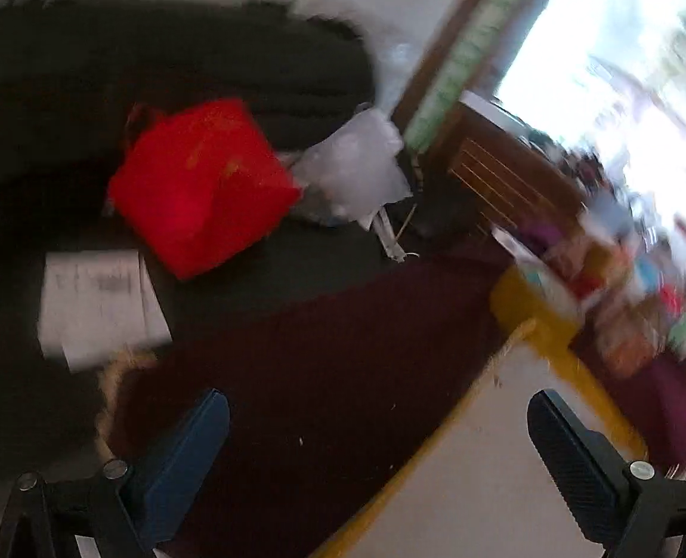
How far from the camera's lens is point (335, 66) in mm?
1076

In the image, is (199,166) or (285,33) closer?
(199,166)

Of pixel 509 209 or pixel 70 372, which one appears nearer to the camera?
pixel 70 372

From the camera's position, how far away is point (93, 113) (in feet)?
1.91

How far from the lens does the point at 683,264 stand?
971mm

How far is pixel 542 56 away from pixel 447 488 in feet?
5.56

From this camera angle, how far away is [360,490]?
151mm

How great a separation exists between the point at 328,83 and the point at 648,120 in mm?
1268

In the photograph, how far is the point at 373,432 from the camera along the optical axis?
0.584ft

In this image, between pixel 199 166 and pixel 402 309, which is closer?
pixel 402 309

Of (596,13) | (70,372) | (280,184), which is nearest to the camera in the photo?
(70,372)

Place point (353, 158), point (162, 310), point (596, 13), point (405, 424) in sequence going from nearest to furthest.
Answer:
1. point (405, 424)
2. point (162, 310)
3. point (353, 158)
4. point (596, 13)

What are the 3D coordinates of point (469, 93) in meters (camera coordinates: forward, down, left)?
(1.263, -0.745, -0.486)

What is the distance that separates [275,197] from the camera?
658 mm

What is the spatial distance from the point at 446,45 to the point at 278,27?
85.5 centimetres

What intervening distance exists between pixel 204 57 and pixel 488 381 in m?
0.93

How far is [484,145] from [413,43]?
59.2 centimetres

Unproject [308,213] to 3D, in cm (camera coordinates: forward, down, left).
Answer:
(91.5, -16.5, 8.9)

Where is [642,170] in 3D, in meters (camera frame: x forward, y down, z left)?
(1.047, -0.442, -1.171)

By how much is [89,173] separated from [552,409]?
32.89 inches

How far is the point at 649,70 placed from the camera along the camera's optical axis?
3.013 ft

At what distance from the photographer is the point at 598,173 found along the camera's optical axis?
42.44 inches

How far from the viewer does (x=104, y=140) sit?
0.62 m
